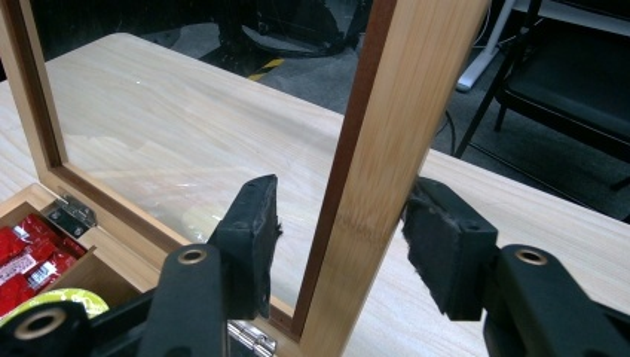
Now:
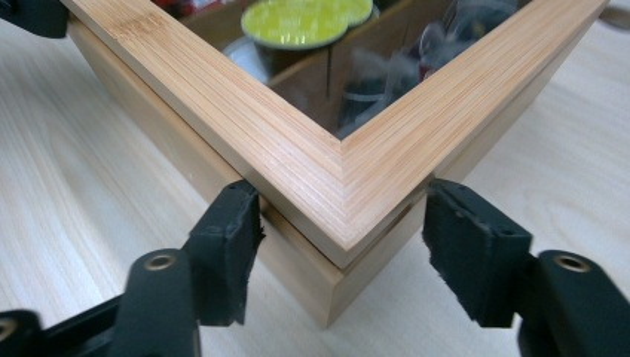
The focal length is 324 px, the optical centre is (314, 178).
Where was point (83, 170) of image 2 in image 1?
out of view
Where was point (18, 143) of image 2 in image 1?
out of view
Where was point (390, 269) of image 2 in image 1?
out of view
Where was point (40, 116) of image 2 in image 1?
out of view
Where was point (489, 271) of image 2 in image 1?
on the gripper
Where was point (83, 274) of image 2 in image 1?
out of view
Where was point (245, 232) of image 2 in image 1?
on the gripper
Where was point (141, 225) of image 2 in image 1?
out of view
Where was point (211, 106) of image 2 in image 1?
out of view
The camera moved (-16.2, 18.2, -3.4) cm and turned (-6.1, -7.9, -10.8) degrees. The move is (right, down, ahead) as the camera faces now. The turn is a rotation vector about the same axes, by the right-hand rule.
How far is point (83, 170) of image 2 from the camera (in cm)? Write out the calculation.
Match in image 1: out of view, so can't triangulate
Estimated depth ≈ 20.5 cm
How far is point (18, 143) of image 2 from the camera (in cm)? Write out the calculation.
Match in image 1: out of view, so can't triangulate
Estimated depth ≈ 21.6 cm
